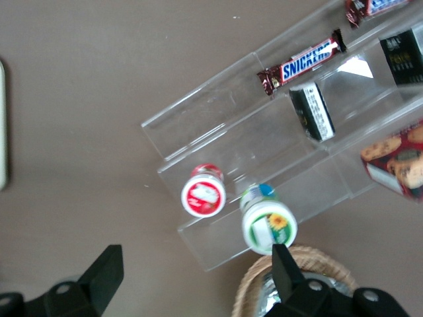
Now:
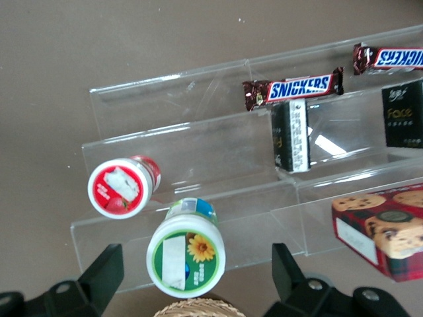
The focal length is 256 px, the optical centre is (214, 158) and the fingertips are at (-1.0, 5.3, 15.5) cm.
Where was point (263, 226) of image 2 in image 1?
[312, 187]
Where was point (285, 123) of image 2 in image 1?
[305, 106]
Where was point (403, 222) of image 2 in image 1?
[414, 160]
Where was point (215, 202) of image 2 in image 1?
[271, 181]
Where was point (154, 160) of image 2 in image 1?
[213, 164]
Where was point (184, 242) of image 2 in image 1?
[265, 221]
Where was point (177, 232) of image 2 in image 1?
[258, 217]
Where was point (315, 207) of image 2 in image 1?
[348, 158]
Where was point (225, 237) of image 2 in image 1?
[287, 203]
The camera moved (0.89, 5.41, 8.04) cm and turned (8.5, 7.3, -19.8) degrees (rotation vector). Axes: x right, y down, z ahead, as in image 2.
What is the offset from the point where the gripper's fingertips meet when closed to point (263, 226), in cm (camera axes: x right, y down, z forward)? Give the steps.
Match in image 1: (312, 187)
Lens distortion: small
Without the rotation = (312, 187) rotated by (-8.5, -7.3, 19.8) degrees = (258, 250)
Disparity in y = 250 − 226 = 24 px
Pixels from centre = 250 − 158 = 92 px
Depth = (focal length × move down − pixels from centre × move ahead) ÷ disparity = (256 × 5.41 − 92 × 8.04) ÷ 24 = (1384.96 − 739.68) ÷ 24 = 645.28 ÷ 24 = 26.9 cm
Right of the camera = (x − centre x) × depth ÷ focal length = (263 − 214) × 26.9 ÷ 256 = 5.1 cm
Down from the camera = (y − centre y) × depth ÷ focal length = (226 − 158) × 26.9 ÷ 256 = 7.1 cm
From the fingertips = (right, down, depth) − fingertips = (5.1, 7.1, 26.9) − (-1.0, 5.3, 15.5) = (6.1, 1.8, 11.4) cm
Would closing now pinch that exact spot? no
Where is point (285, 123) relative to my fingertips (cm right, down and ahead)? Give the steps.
Match in image 1: (305, 106)
Lens distortion: small
Without the rotation = (305, 106) rotated by (-8.5, -7.3, 19.8) degrees = (275, 172)
Disparity in y = 172 − 123 = 49 px
Pixels from centre = 172 − 158 = 14 px
Depth = (focal length × move down − pixels from centre × move ahead) ÷ disparity = (256 × 5.41 − 14 × 8.04) ÷ 49 = (1384.96 − 112.56) ÷ 49 = 1272.4 ÷ 49 = 26.0 cm
Right of the camera = (x − centre x) × depth ÷ focal length = (285 − 214) × 26.0 ÷ 256 = 7.2 cm
Down from the camera = (y − centre y) × depth ÷ focal length = (123 − 158) × 26.0 ÷ 256 = -3.6 cm
From the fingertips = (right, down, depth) − fingertips = (7.2, -3.6, 26.0) − (-1.0, 5.3, 15.5) = (8.2, -8.9, 10.5) cm
Would closing now pinch that exact spot? no
